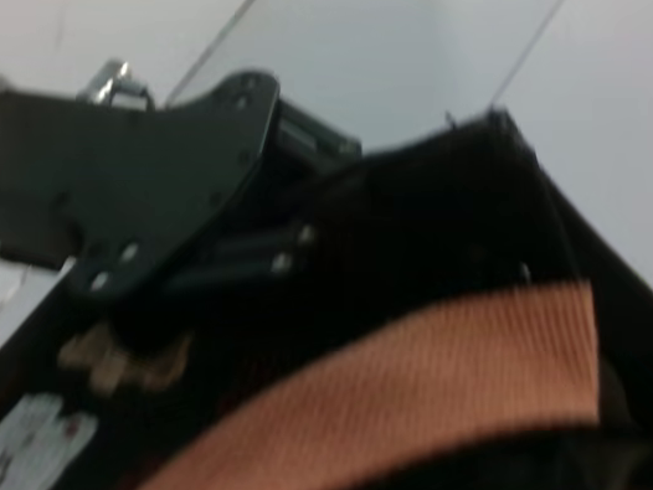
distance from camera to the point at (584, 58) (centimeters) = 75.7
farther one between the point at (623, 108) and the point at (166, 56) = point at (166, 56)
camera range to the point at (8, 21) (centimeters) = 74.7
